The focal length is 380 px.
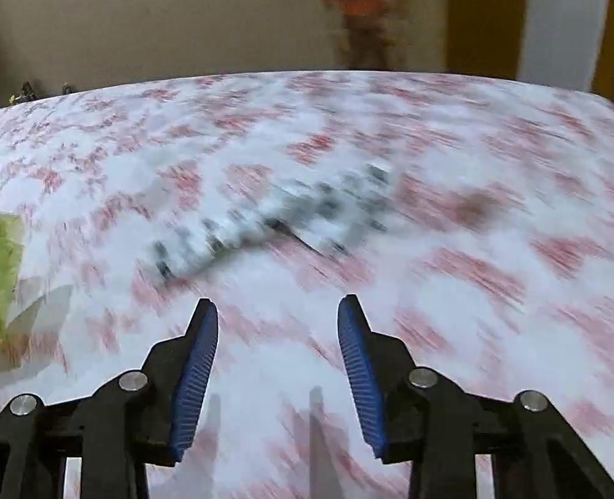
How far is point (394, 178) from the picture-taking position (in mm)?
251

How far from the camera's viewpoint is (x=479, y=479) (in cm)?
13.2

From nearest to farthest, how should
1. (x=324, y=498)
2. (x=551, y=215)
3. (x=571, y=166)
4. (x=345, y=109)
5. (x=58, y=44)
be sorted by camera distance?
(x=324, y=498) → (x=551, y=215) → (x=571, y=166) → (x=345, y=109) → (x=58, y=44)

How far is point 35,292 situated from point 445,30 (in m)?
0.762

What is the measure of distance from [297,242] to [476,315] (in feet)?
0.364

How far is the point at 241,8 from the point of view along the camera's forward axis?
655 millimetres

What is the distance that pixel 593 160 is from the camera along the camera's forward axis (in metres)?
0.241

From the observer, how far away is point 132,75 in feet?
2.671

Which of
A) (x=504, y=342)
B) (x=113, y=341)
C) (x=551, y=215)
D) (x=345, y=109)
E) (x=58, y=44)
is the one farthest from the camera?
(x=58, y=44)

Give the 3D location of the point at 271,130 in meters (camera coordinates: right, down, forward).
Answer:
(-0.028, -0.098, 0.302)

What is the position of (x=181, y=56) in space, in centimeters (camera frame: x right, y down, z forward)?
(-28.7, -44.2, 76.3)

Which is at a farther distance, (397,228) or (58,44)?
(58,44)

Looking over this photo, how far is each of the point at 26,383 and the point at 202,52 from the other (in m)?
0.779

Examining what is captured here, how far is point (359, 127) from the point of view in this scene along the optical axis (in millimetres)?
290

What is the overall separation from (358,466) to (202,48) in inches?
33.09

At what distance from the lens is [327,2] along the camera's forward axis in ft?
1.196

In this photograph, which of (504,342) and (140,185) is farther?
(140,185)

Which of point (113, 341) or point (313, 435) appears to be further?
point (113, 341)

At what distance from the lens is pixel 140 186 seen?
0.277 metres

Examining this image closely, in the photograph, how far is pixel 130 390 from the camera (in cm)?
7.4

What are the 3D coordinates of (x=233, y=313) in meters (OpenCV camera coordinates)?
(-0.039, 0.035, 0.200)

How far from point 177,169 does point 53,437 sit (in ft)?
0.822

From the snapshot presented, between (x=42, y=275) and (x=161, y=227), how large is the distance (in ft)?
0.330
